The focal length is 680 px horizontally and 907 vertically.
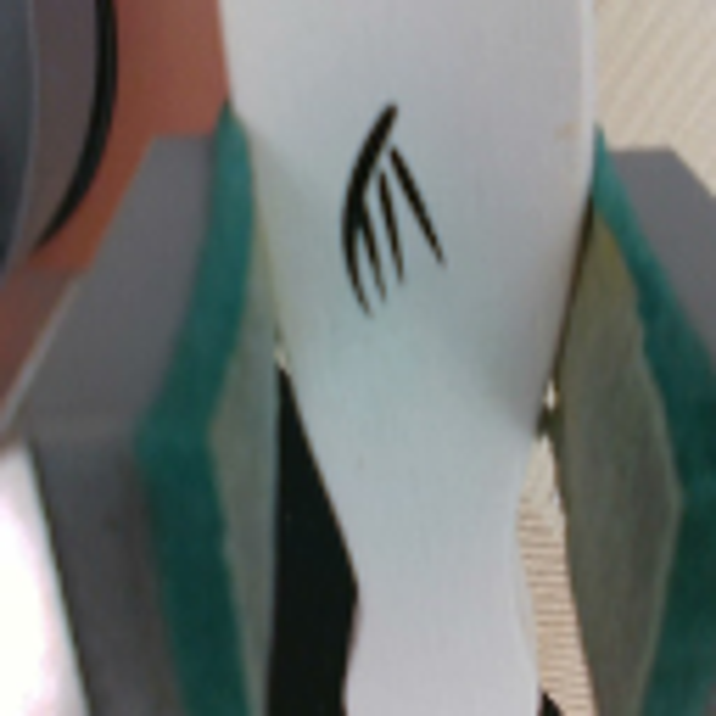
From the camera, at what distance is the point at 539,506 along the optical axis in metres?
0.29

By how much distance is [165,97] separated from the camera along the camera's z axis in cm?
23.3

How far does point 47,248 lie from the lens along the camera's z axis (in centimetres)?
23.8

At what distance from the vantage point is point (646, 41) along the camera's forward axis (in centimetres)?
25.3

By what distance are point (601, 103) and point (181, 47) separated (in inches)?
6.00

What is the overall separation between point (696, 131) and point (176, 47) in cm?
19.4

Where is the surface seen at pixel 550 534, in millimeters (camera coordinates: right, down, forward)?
(84, 55, 297)

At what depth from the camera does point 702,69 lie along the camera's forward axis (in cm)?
25.8

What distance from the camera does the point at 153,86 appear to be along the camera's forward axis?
232mm

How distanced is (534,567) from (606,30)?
0.545 ft

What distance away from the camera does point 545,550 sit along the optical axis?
0.30 metres

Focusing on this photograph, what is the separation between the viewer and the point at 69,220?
9.32 inches

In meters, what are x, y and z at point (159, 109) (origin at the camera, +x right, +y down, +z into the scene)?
(-0.067, -0.065, 0.234)

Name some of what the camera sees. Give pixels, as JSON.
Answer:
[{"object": "white-and-blue fish", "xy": [422, 310]}]
